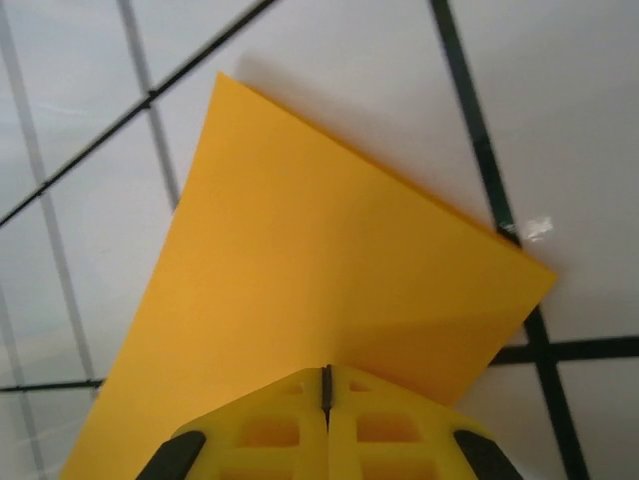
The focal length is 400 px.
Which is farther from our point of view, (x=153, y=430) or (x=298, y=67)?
(x=153, y=430)

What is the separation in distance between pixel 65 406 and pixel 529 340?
0.24m

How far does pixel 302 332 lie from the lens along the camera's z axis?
0.10m

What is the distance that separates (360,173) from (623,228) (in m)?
0.05

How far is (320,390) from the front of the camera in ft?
0.25

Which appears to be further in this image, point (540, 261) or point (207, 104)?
point (207, 104)

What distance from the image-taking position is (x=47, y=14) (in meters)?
0.17

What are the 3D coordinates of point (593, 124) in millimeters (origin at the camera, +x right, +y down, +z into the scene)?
(49, -21, 69)

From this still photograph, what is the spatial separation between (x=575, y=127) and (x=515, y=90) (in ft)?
0.04

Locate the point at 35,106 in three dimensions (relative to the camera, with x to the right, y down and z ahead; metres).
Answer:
(-0.137, -0.067, 0.189)

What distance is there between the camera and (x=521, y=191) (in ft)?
0.25

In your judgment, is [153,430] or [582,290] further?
[153,430]

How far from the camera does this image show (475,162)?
0.08 m

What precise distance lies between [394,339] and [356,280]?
1.6 cm

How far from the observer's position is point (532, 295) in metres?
0.08

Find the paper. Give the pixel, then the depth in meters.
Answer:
(319, 260), 0.098 meters

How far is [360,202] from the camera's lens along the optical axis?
0.09 meters

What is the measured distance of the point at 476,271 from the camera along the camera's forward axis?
0.08 meters
